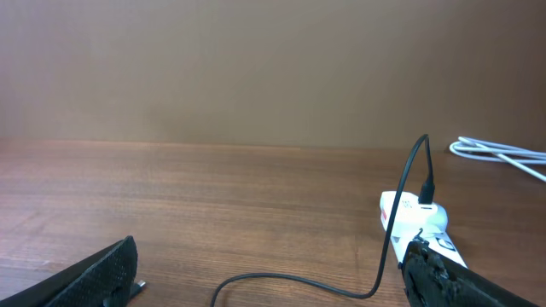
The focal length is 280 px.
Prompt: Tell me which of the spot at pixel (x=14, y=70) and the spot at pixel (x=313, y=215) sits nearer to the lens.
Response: spot at pixel (x=313, y=215)

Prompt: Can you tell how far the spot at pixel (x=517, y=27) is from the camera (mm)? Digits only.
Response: 501

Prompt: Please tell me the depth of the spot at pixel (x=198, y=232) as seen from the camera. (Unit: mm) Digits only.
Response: 387

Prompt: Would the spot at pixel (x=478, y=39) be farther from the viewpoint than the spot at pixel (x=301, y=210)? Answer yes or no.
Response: yes

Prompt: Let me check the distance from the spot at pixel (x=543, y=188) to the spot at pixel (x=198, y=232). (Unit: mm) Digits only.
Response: 579

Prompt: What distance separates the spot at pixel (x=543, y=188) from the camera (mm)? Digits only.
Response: 472

